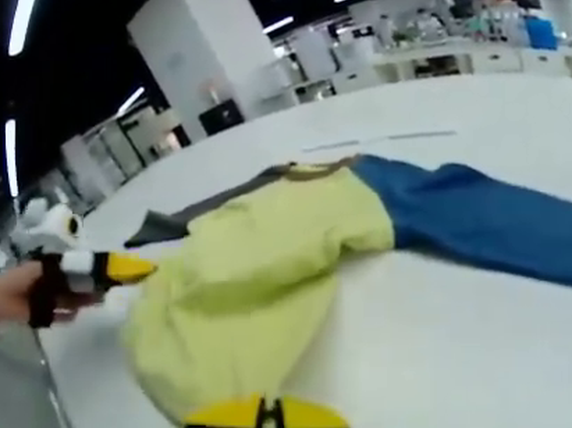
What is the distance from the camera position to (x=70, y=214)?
0.968ft

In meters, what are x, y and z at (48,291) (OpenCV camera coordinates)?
(-0.255, 0.073, 0.229)

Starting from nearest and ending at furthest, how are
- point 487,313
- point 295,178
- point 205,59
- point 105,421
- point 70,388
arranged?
point 487,313, point 105,421, point 70,388, point 295,178, point 205,59

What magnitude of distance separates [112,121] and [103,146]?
60.4 centimetres

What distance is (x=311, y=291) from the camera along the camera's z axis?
225 millimetres

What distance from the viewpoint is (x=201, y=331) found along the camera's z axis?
0.700 feet

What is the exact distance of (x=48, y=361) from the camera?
12.08 inches

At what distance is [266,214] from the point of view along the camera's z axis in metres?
0.354

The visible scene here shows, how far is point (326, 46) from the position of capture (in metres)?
2.151

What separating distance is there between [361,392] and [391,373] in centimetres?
2.1

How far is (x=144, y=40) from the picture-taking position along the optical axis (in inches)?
108.55

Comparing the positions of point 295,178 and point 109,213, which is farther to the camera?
point 109,213

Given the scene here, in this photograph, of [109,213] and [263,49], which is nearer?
[109,213]

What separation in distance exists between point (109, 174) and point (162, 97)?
3040 millimetres

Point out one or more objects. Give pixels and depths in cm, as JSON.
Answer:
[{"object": "blue sleeve", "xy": [515, 236], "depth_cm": 18.3}]

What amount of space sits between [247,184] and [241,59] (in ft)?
9.033

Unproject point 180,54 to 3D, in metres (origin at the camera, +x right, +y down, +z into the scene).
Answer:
(-1.087, -1.780, 2.695)

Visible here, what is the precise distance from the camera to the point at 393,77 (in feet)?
7.805
